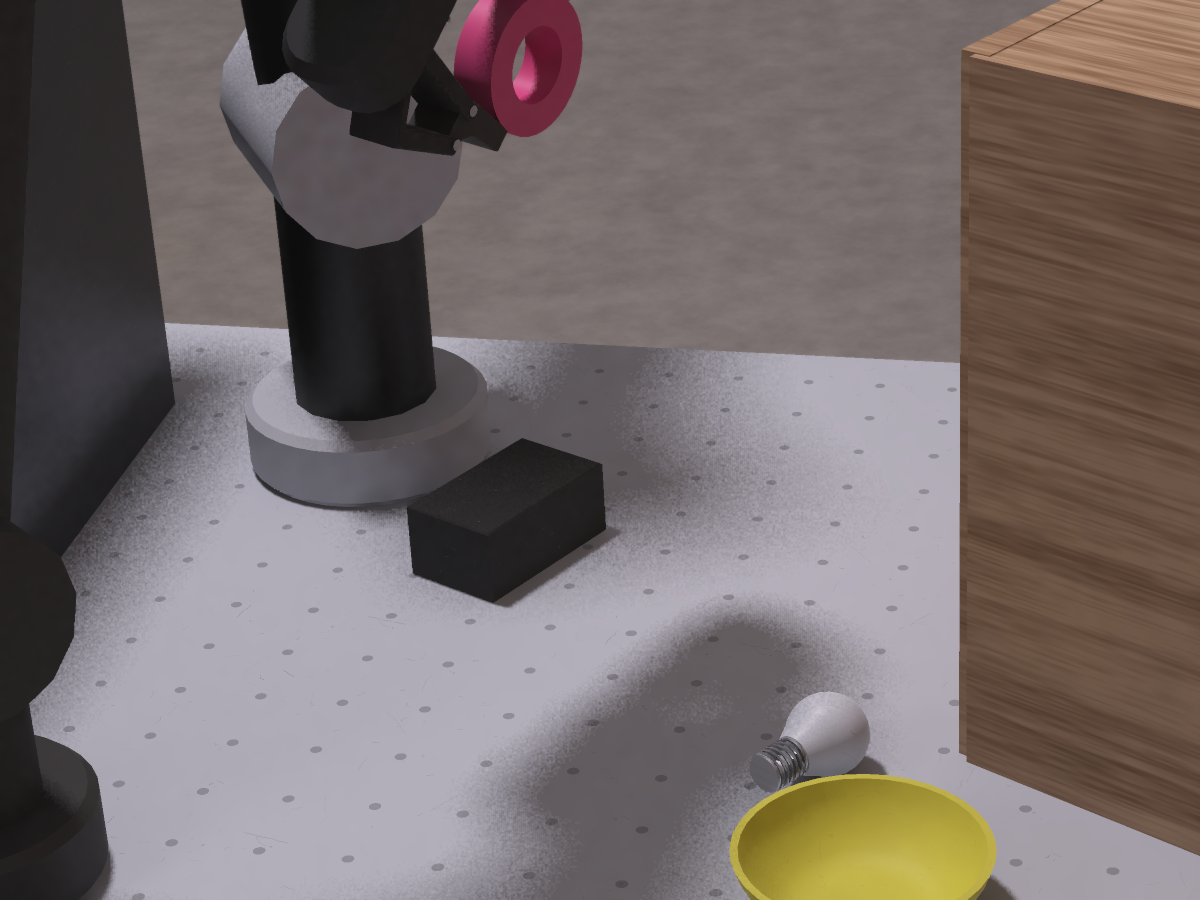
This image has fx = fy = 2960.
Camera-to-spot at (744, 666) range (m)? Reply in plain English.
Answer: Looking through the camera, the spot at (744, 666) is about 1.25 metres away.
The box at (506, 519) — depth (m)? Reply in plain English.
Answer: By my estimate, the box at (506, 519) is 1.31 metres from the camera.
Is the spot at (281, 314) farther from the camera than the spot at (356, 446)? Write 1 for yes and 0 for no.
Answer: 1
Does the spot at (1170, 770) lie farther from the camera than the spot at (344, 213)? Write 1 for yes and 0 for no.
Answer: 0
